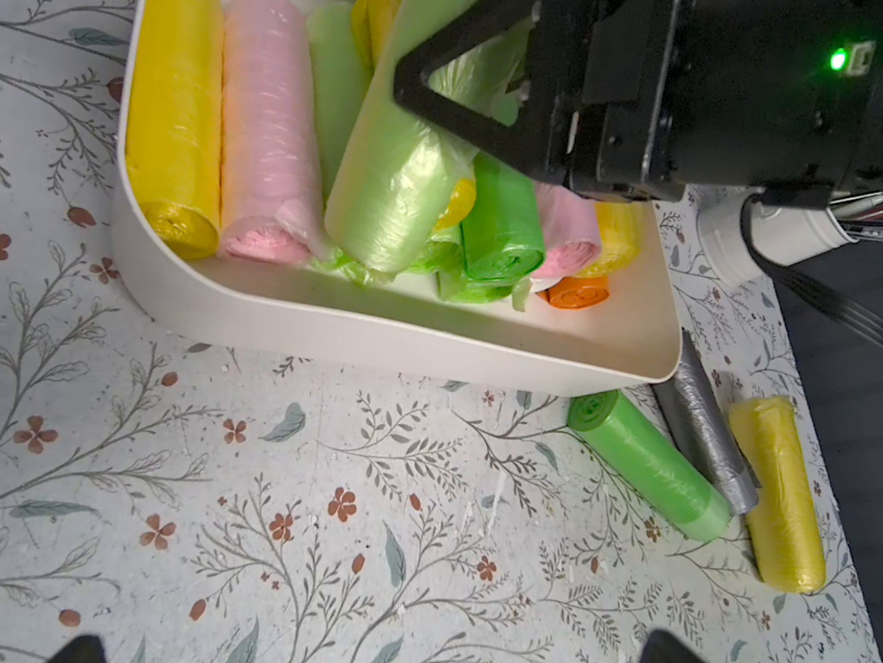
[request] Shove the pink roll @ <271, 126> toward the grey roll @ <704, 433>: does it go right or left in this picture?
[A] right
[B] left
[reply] A
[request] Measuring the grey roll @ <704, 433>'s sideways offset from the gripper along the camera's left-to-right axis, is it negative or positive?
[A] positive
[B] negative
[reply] A
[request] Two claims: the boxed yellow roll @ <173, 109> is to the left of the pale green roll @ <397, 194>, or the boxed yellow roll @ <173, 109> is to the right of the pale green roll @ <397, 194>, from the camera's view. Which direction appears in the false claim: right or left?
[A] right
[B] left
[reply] A
